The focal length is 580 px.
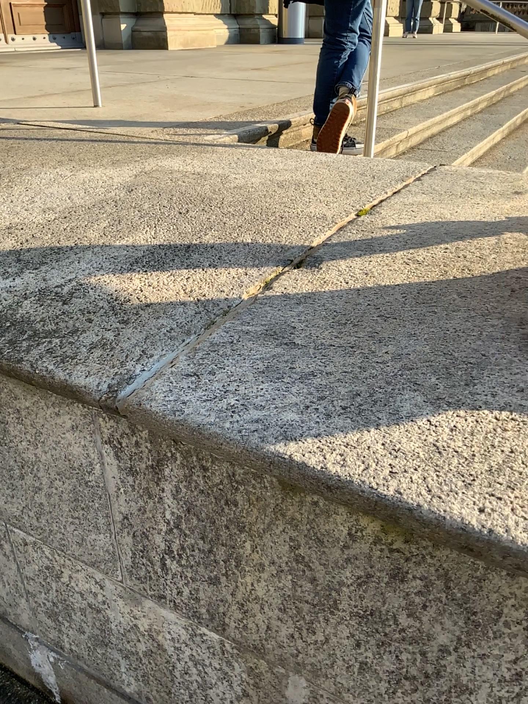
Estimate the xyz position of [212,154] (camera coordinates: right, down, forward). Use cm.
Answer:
(-16, -61, 188)

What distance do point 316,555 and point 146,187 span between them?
1005 millimetres

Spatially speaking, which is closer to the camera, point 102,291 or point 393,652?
point 393,652

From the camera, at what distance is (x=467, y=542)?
20.5 inches

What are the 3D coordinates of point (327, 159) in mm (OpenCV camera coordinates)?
(197, -566, 1792)

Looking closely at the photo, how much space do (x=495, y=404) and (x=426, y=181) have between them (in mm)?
1014

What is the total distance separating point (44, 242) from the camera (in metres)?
1.13

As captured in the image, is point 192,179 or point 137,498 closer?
point 137,498

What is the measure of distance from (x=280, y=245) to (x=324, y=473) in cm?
61

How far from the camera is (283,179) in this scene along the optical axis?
5.07 feet

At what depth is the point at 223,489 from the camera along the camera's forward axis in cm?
85

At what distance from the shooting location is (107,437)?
0.94 meters

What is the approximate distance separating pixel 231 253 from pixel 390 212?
1.37ft

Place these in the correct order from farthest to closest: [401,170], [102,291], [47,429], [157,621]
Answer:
[401,170] > [157,621] > [47,429] > [102,291]

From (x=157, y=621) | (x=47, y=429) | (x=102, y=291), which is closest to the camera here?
(x=102, y=291)

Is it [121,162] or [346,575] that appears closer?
[346,575]

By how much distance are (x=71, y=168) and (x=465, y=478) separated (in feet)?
4.76

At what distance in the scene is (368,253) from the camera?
1047 mm

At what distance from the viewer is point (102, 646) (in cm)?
131

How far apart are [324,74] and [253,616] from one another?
90.0 inches

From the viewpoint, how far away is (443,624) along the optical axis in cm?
75

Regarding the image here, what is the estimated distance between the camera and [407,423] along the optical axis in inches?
24.8

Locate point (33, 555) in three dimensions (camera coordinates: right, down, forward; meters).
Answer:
(-0.50, 0.46, 1.27)
